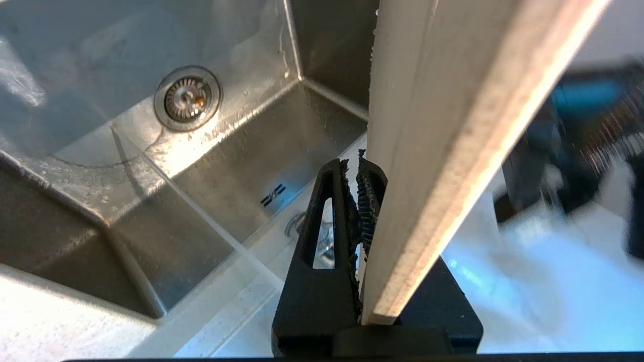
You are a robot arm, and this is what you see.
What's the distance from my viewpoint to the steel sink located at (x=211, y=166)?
Approx. 601 millimeters
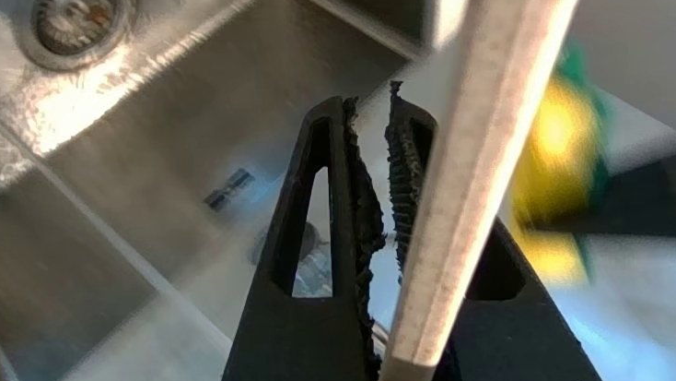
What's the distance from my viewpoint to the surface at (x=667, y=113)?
Approx. 692 millimeters
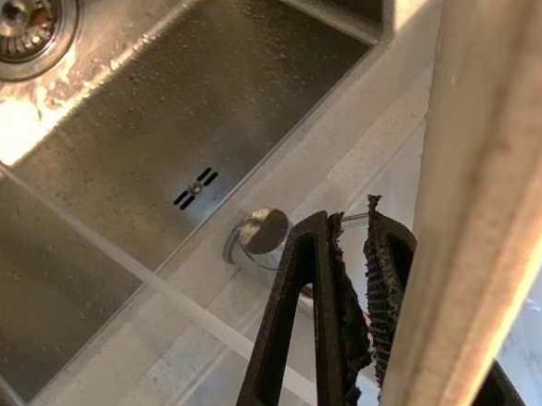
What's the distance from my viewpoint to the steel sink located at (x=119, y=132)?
Approx. 610 millimeters
